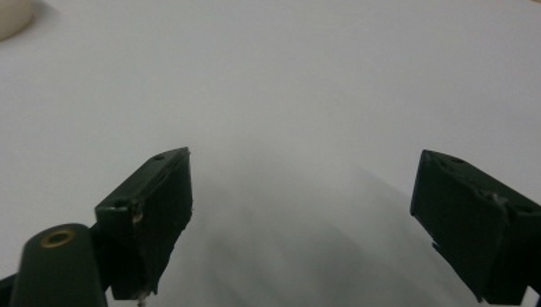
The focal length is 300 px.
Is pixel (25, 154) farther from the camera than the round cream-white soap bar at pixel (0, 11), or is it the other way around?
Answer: The round cream-white soap bar at pixel (0, 11).
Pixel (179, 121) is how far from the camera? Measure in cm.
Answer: It's roughly 16.3cm from the lens.
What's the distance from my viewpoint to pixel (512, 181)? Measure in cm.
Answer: Somewhere near 15.4cm.
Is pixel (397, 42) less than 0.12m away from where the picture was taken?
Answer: No
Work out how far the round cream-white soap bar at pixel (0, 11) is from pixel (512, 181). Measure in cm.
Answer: It comes to 31.2cm.
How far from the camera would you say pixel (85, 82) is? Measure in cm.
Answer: Depth: 17.6cm.
